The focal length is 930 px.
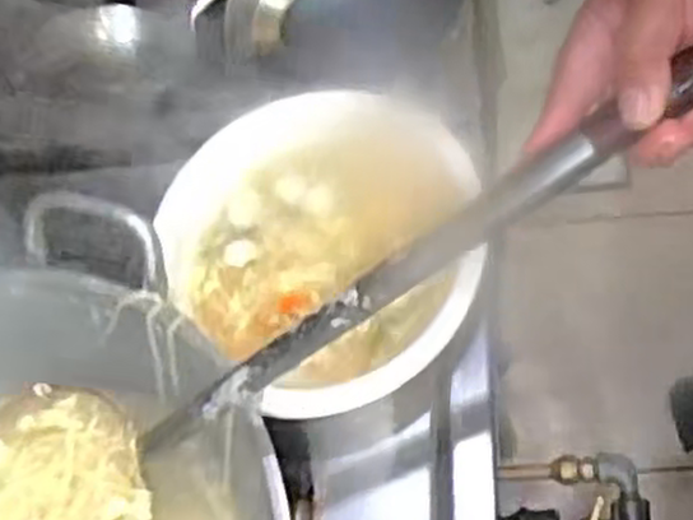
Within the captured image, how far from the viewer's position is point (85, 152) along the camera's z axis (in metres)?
0.789

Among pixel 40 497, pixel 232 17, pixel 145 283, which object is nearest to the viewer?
pixel 40 497

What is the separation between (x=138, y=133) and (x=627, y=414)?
3.288 ft

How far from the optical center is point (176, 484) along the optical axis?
2.020ft

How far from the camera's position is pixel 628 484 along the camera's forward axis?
0.657 m

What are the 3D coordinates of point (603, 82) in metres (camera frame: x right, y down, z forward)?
(0.114, -0.079, 0.396)

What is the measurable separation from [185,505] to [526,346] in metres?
0.962

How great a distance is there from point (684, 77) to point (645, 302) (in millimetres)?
1188

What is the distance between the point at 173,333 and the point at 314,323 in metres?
0.167

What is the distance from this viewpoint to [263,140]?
709mm

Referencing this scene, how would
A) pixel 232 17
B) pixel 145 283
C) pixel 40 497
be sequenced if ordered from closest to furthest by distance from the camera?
pixel 40 497
pixel 145 283
pixel 232 17

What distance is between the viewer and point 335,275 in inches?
26.24

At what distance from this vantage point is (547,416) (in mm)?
1484

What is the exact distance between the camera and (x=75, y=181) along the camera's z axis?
2.618 ft

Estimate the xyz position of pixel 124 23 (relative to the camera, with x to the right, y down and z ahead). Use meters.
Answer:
(-0.183, -0.203, 0.827)

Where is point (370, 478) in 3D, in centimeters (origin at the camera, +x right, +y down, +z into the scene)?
(2.1, 14.8, 66.7)

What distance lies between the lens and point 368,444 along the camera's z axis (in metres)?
0.669

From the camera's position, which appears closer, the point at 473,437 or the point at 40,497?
the point at 40,497

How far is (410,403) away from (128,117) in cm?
32.3

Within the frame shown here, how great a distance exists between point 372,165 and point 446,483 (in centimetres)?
23.9

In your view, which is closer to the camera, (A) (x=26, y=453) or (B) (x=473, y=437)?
(A) (x=26, y=453)

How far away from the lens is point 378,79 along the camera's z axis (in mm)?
803
